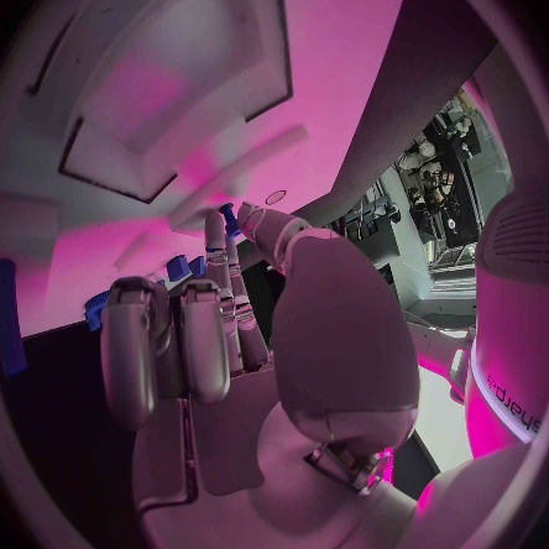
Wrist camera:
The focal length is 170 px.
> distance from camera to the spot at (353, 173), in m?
The spot at (353, 173) is at a depth of 0.224 metres.
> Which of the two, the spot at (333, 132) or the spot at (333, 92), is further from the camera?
Comparing the spot at (333, 132) with the spot at (333, 92), the object at greater depth is the spot at (333, 132).
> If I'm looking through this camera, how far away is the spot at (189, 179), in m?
The z-distance from the camera to the spot at (189, 179) is 0.083 metres.
